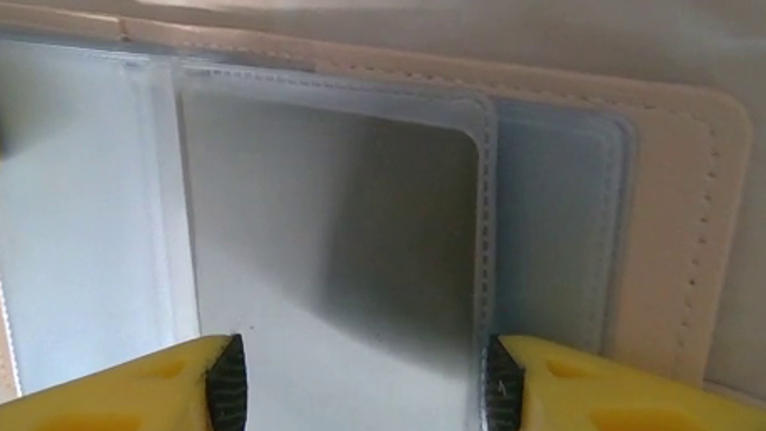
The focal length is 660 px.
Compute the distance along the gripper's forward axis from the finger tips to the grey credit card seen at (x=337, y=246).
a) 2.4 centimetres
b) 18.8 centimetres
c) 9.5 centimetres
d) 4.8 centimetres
a)
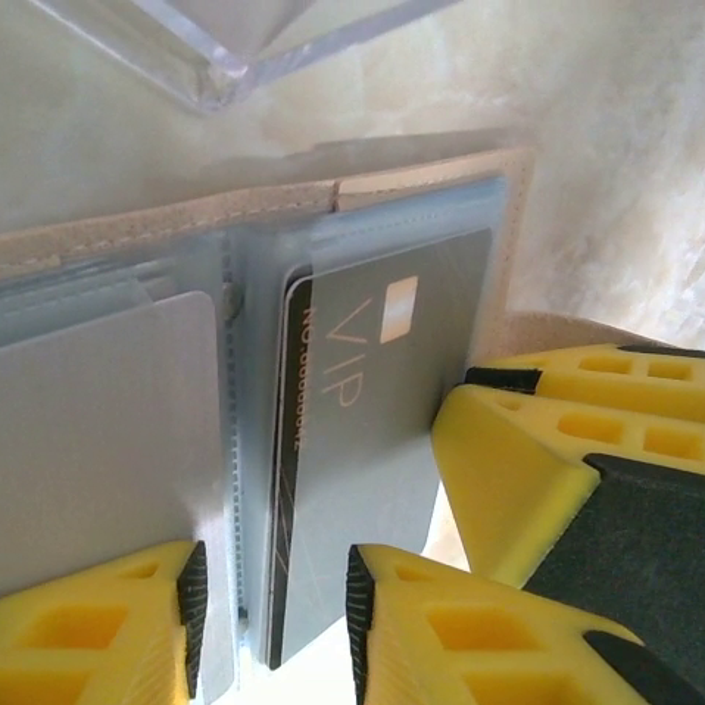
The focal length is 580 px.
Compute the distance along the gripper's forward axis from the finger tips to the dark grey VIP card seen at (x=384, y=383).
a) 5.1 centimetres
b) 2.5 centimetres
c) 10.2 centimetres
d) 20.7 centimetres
b)
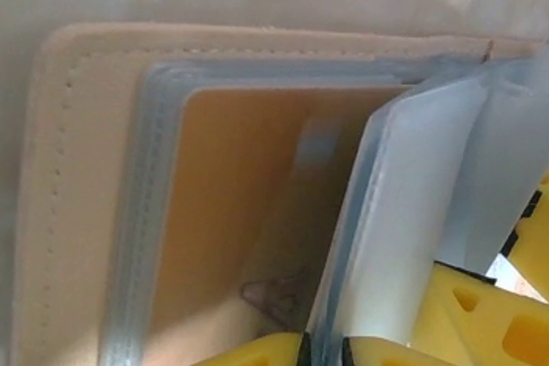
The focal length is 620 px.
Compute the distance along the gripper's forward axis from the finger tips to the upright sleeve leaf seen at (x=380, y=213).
1.1 centimetres
